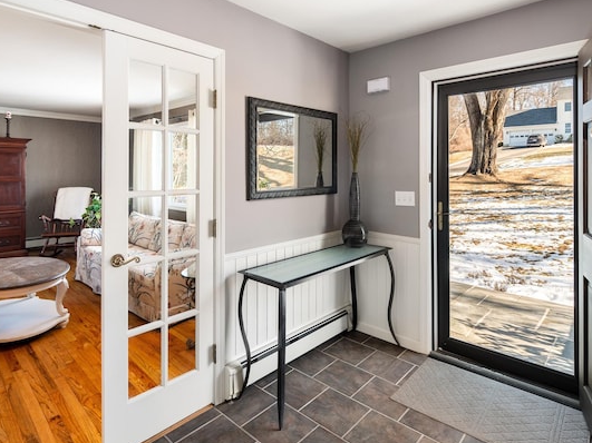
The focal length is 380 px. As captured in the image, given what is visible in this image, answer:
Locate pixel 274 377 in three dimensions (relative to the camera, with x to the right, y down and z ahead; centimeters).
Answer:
(-15, 107, 260)

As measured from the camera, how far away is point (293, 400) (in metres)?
2.32

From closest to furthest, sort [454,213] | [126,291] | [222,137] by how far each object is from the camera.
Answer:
[126,291]
[222,137]
[454,213]

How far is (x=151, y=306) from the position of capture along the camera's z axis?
202 centimetres

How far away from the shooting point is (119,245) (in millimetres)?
1821

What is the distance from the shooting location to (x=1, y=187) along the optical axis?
5674 millimetres

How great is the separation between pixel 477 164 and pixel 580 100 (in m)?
0.73

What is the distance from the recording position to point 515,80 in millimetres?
2508

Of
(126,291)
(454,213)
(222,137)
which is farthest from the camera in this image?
(454,213)

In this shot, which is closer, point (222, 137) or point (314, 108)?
point (222, 137)

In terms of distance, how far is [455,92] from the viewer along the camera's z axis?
9.05 ft

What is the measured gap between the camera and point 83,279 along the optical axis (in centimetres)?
464

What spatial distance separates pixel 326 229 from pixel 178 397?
1633 mm

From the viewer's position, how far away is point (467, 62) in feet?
8.58

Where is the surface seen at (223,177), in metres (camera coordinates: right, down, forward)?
(-0.43, -0.26, 2.24)

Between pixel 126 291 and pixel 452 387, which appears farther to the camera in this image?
pixel 452 387

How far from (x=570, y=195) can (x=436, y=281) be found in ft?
3.38

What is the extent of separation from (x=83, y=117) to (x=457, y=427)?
23.9ft

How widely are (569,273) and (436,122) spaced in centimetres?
133

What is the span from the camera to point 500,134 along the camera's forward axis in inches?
104

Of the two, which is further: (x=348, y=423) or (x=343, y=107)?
(x=343, y=107)

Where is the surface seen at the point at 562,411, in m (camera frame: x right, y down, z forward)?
(1.53, 1.09, 2.20)

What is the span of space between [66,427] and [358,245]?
2.19 m
